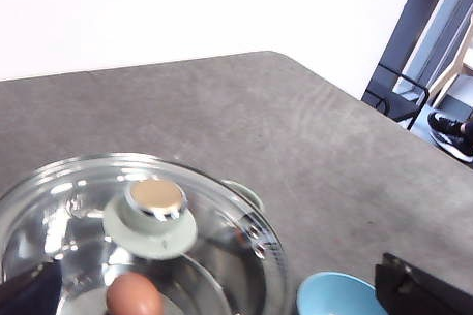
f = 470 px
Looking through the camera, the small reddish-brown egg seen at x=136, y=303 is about 15.4 in away.
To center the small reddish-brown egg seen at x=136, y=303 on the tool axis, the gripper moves 2.8 in to the left and 6.5 in down.
